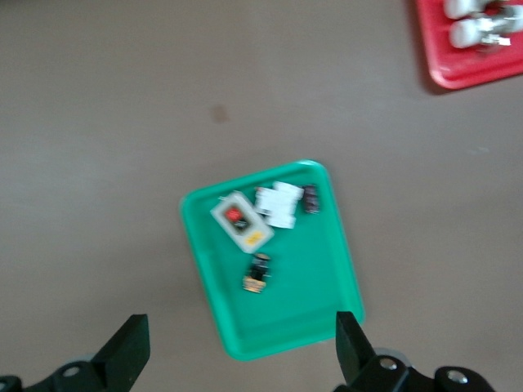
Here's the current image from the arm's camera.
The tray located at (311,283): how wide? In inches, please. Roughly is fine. Around 10 inches, I'd say.
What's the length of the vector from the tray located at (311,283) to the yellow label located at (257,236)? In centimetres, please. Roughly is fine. I get 15 centimetres.
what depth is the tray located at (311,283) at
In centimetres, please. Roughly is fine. 60 centimetres, roughly.
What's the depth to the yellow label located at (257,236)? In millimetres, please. 539 millimetres.
